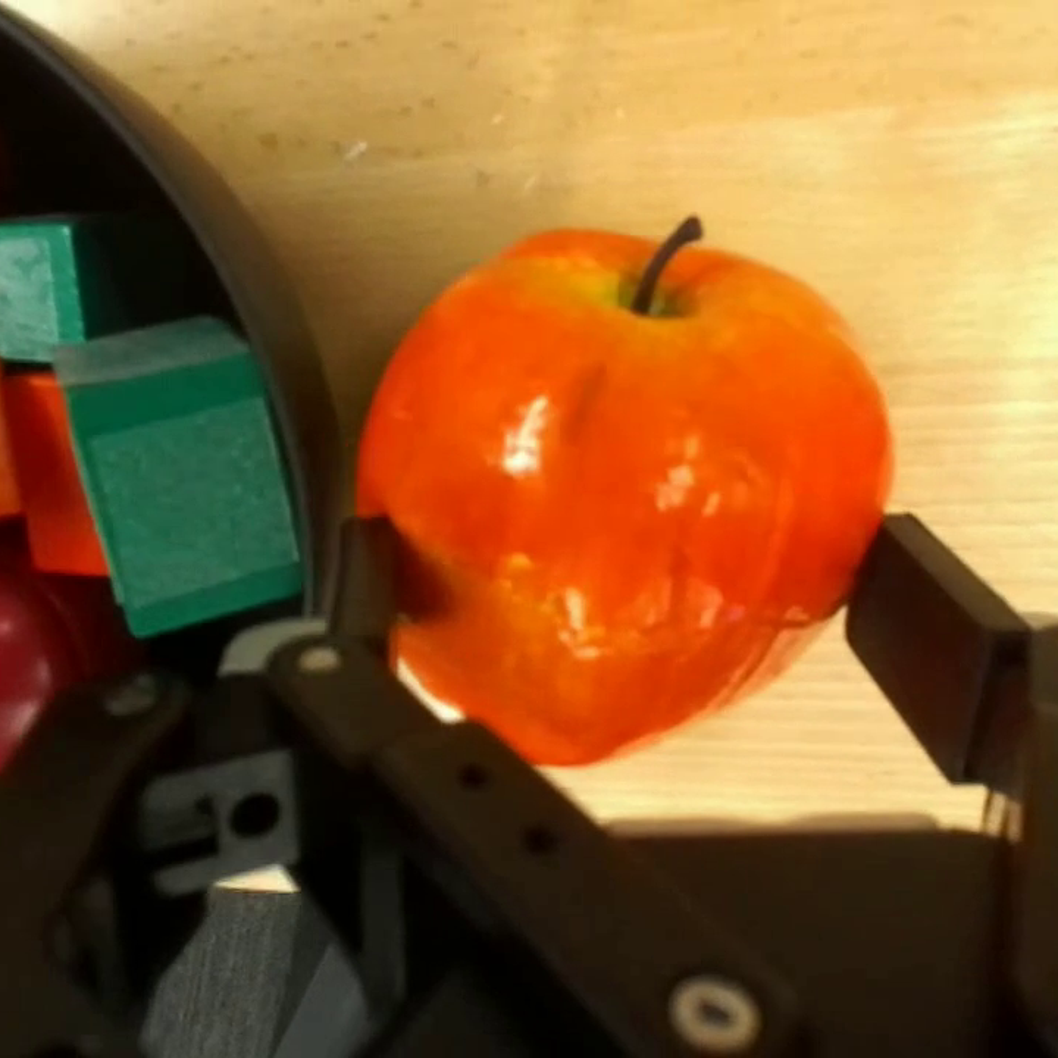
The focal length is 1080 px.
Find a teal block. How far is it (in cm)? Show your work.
Pixel: (168, 409)
Opposite edges: (148, 329), (216, 616)
Size in the image = √((216 - 148)² + (616 - 329)²) = 295 px
Actual size ≈ 5.3 cm
Depth = focal length × actual size / size in the image = 1080 × 5.3 / 295 = 19.4 cm
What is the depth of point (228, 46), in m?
0.235
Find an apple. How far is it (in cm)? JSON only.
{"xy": [625, 475], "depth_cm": 14.4}
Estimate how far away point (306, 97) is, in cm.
23.4
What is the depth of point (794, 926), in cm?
8.4
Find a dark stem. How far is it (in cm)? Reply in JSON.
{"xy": [645, 303], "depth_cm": 16.3}
